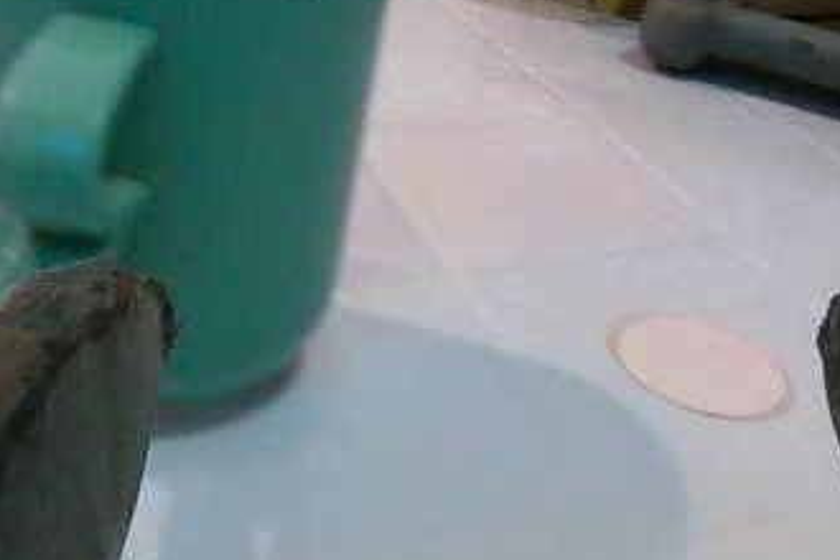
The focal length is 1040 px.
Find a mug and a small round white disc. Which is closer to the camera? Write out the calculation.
Mug: pixel (156, 31), depth: about 15.6 cm
Small round white disc: pixel (701, 365), depth: about 27.2 cm
Depths: 15.6 < 27.2
Answer: mug
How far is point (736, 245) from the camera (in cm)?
34.6
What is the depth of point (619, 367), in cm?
26.3
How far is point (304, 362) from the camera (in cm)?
23.9
